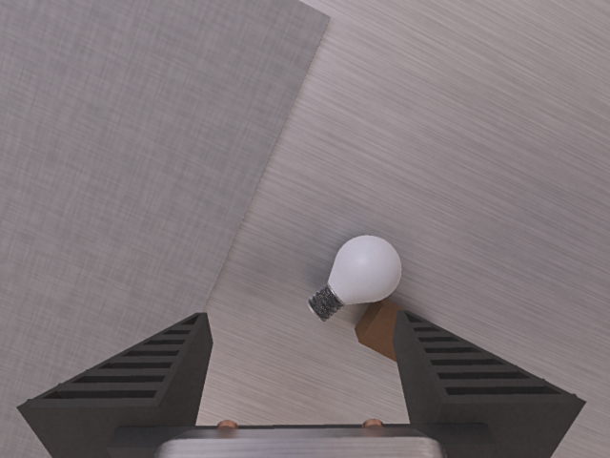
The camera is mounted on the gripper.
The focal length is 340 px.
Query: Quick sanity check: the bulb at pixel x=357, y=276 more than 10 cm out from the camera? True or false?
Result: True
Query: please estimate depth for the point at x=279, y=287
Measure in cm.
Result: Approximately 17.4 cm
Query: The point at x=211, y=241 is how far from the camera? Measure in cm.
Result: Approximately 16.7 cm
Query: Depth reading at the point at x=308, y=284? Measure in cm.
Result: Approximately 17.4 cm
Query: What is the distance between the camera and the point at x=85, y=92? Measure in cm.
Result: Approximately 15.3 cm
